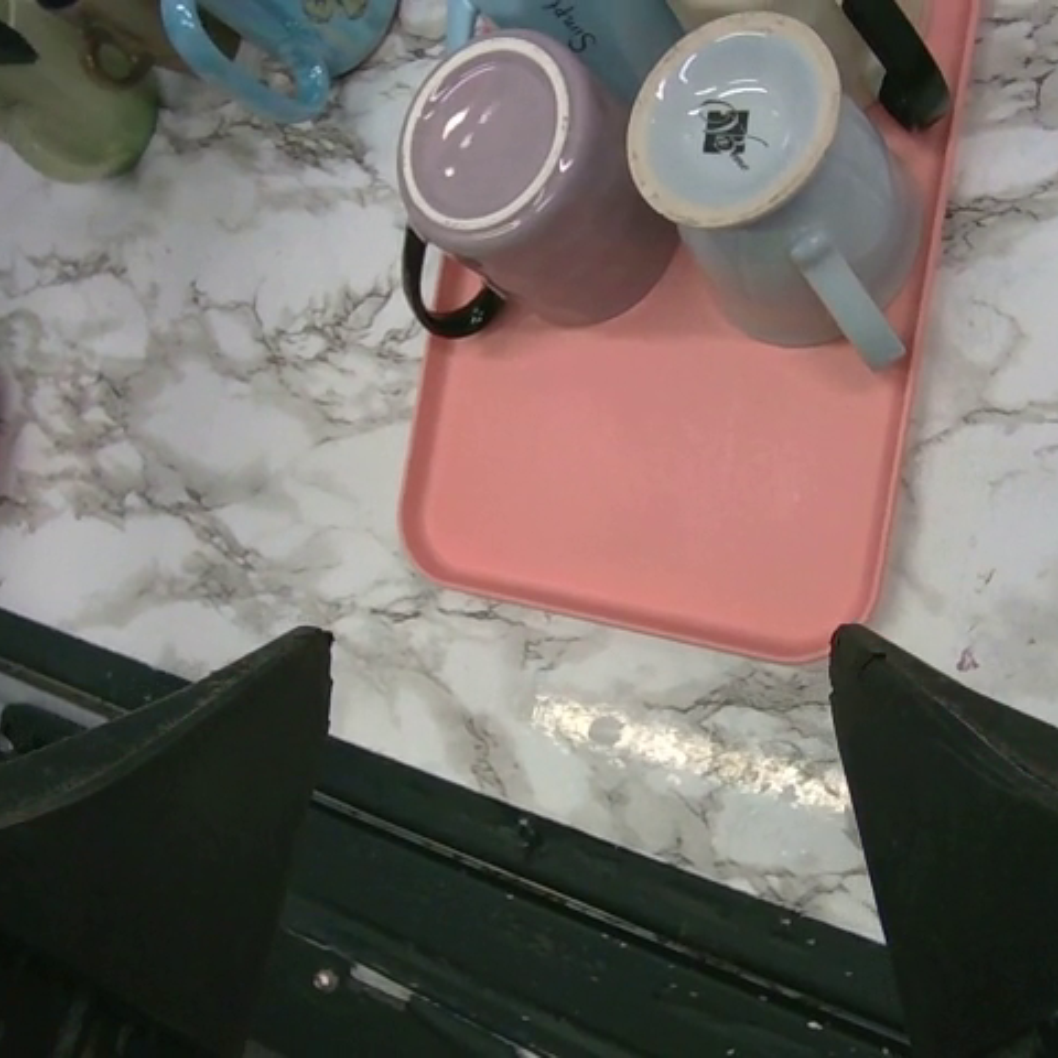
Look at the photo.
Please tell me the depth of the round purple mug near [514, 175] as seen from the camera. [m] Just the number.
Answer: 0.300
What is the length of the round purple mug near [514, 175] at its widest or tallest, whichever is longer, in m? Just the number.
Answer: 0.114
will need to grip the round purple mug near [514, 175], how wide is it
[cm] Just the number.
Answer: 7.6
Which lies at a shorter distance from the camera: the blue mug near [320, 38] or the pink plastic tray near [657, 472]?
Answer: pink plastic tray
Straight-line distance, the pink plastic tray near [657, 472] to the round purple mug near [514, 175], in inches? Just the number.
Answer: 5.1
